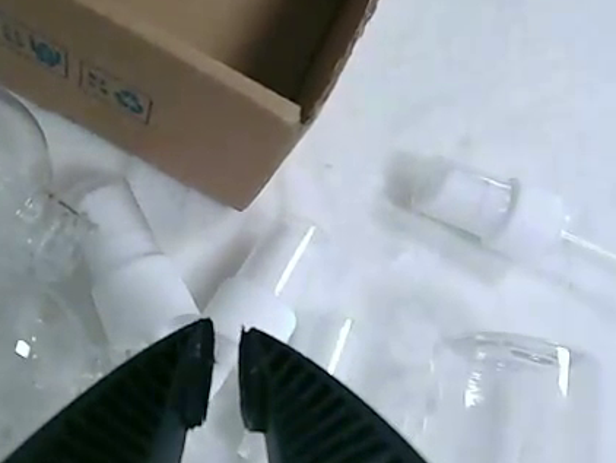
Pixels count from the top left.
Query: Given the point at (81, 221) and the point at (486, 107), return the one closer to the camera.
(a) the point at (81, 221)
(b) the point at (486, 107)
Result: a
Query: Please tell me the depth of the loose spray tops at (133, 287) as seen from the camera.
(a) 0.07m
(b) 0.03m
(c) 0.15m
Result: c
Query: Judging by depth only, is the point at (132, 171) nearer to the viewer than the point at (194, 339)?
(a) No
(b) Yes
Result: a
Query: Is it more than 0.1m from the camera to the point at (475, 357)?
(a) Yes
(b) No
Result: a
Query: From where this photo was taken, how far away is the point at (98, 228)?
(a) 0.08m
(b) 0.16m
Result: b
Query: Along the viewing direction, how far away is the point at (222, 142)?
(a) 0.32m
(b) 0.69m
(c) 0.15m
Result: c
